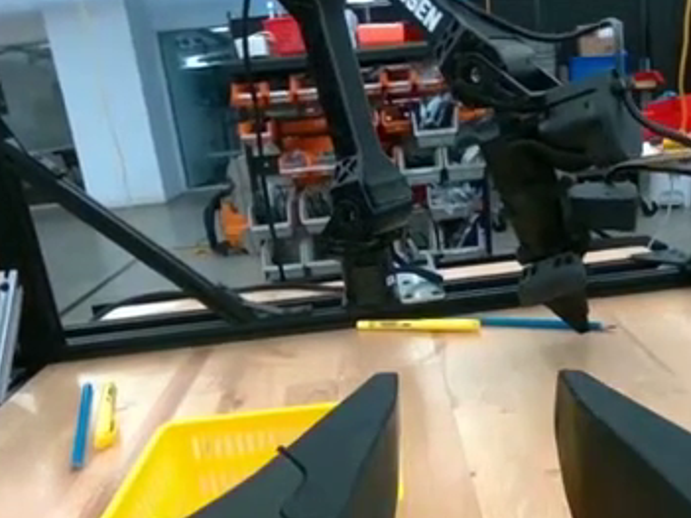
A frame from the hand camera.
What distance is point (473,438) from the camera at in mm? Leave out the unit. 446
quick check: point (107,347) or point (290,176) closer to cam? point (107,347)
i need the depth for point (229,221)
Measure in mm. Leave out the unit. 3827
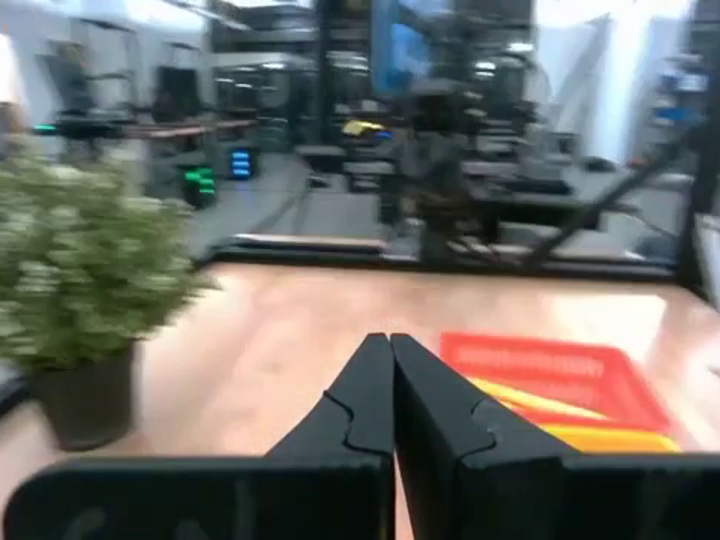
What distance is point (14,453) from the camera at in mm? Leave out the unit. 357
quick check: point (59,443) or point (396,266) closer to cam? point (59,443)
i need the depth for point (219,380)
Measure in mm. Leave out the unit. 463
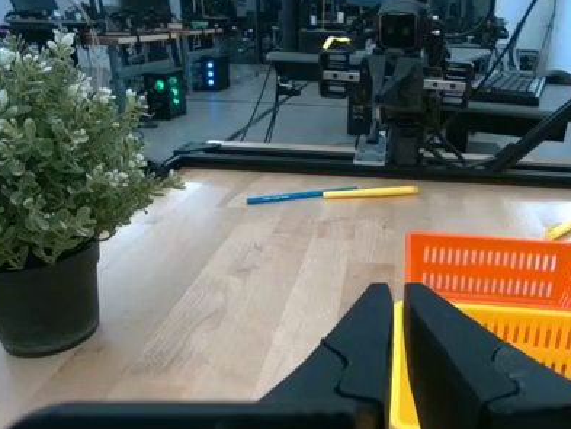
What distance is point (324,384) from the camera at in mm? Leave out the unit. 61
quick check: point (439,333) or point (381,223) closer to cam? point (439,333)
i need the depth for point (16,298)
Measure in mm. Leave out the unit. 335
